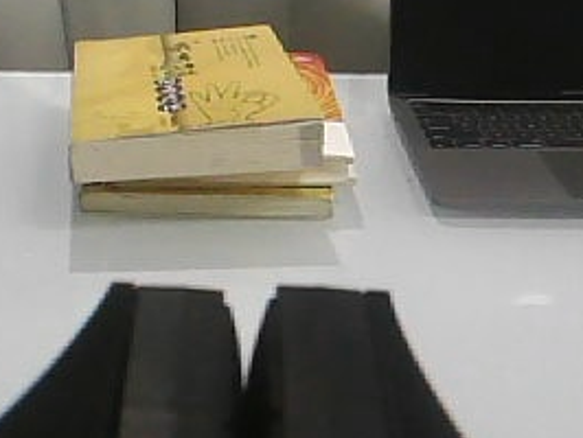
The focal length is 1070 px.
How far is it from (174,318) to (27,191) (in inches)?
22.94

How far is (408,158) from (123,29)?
509mm

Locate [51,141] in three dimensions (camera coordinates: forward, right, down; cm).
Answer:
(75.2, -17.0, -5.5)

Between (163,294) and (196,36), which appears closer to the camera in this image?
(163,294)

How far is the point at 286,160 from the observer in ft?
1.99

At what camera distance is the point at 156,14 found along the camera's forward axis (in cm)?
115.4

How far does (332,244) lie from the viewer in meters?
0.61

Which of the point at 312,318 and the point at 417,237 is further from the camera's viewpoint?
the point at 417,237

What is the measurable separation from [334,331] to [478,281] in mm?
483

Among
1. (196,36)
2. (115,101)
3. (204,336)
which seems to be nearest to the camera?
(204,336)

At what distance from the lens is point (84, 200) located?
0.64 m

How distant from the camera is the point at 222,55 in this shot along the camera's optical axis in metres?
0.72

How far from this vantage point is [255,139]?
60.0 centimetres

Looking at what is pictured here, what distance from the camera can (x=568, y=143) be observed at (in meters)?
0.74

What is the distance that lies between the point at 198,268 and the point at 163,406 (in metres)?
0.49

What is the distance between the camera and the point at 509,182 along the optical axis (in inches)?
26.72

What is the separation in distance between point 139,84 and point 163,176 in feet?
0.32

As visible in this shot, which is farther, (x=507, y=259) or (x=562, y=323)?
(x=507, y=259)

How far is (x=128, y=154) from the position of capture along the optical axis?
590mm

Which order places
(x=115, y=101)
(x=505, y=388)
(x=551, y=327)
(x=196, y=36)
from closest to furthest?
(x=505, y=388) < (x=551, y=327) < (x=115, y=101) < (x=196, y=36)

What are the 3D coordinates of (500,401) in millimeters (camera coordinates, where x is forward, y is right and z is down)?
(478, 90, 78)

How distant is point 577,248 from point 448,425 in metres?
0.55

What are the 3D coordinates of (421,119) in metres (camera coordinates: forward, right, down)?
(0.785, 0.095, -0.073)
